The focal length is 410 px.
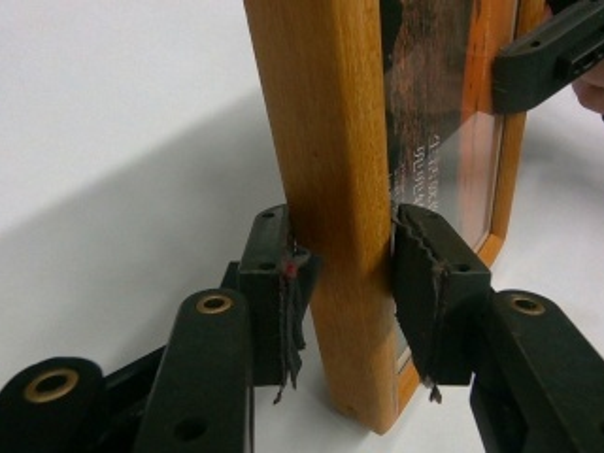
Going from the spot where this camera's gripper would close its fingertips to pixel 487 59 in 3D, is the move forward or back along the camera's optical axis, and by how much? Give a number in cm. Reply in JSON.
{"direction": "forward", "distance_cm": 2.2}

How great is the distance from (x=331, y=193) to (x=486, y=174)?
11.6 cm

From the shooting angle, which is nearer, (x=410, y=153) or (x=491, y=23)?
(x=410, y=153)

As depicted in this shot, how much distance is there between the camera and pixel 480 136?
0.148 m

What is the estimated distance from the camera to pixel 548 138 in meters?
0.294

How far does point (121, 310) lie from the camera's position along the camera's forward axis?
15.3cm

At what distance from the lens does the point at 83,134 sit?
0.663 ft

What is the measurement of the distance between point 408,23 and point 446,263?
49mm

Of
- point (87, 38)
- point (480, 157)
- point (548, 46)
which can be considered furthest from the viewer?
point (87, 38)

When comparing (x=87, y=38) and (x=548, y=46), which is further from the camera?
(x=87, y=38)

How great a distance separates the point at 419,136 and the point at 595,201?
0.746 ft

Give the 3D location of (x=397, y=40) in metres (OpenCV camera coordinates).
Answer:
(0.019, -0.037, 0.081)

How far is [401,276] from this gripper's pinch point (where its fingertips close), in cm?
2.6

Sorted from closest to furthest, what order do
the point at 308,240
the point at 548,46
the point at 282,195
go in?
1. the point at 308,240
2. the point at 548,46
3. the point at 282,195

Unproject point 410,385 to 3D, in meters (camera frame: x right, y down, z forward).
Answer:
(0.040, 0.059, 0.150)

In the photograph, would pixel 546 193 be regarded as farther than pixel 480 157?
Yes

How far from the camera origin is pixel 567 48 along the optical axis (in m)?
0.135

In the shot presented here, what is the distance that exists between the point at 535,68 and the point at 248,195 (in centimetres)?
12.8

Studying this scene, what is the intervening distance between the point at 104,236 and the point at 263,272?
4.79 inches

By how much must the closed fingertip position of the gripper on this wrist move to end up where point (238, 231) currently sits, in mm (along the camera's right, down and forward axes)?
(-40, -5, 73)

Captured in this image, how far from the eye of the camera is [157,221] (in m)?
0.180

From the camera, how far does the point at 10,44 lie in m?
0.233

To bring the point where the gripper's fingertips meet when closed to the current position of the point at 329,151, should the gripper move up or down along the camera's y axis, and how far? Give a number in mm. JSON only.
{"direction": "up", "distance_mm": 22}

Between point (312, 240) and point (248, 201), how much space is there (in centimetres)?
11.0

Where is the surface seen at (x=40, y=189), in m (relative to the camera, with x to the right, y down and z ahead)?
(-0.113, -0.016, 0.178)

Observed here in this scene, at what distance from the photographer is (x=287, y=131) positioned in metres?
0.081

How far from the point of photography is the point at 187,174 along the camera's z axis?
200mm
